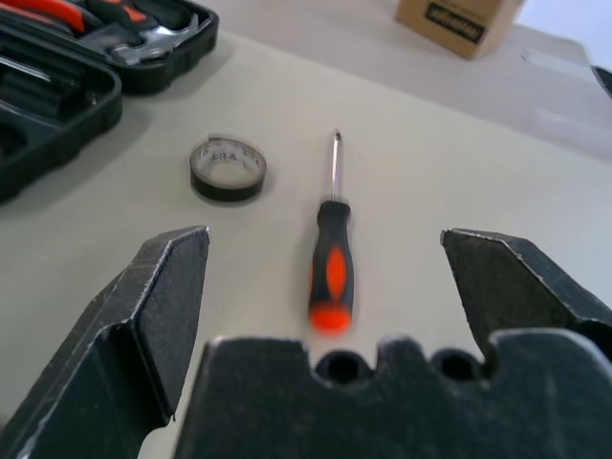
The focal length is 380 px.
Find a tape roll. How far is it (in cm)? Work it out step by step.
Pixel: (228, 167)
Edge pixels: (190, 162), (264, 177)
Span in the image = sqrt((264 - 190)**2 + (177 - 162)**2) = 76 px
Actual span ~ 5.0 cm
Depth = focal length * actual span / span in the image = 380 * 5.0 / 76 = 25.0 cm
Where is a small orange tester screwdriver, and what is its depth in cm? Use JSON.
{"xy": [332, 276], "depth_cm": 20.8}
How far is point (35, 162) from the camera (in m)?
0.22
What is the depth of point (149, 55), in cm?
30.2
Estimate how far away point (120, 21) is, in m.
0.33
